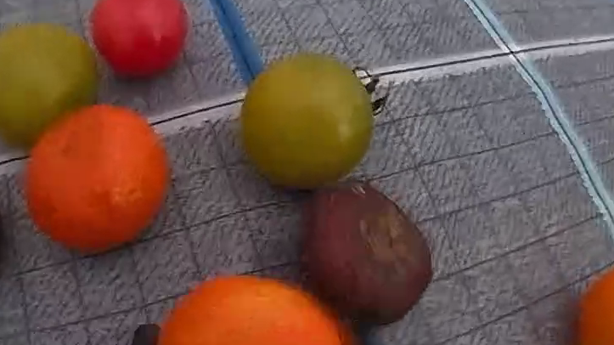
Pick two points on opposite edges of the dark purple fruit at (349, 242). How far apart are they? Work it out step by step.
Physical size ≈ 3.4 cm
Opposite edges: (306, 207), (417, 298)
Apparent size = sqrt((417 - 306)^2 + (298 - 207)^2) = 144 px
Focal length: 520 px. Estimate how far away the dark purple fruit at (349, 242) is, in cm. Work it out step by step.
Depth = focal length * physical size / apparent size = 520 * 3.4 / 144 = 12.3 cm
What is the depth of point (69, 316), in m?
0.129
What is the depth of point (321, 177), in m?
0.132
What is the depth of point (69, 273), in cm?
13.4
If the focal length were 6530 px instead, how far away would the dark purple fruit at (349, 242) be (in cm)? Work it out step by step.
Depth = focal length * physical size / apparent size = 6530 * 3.4 / 144 = 154.2 cm
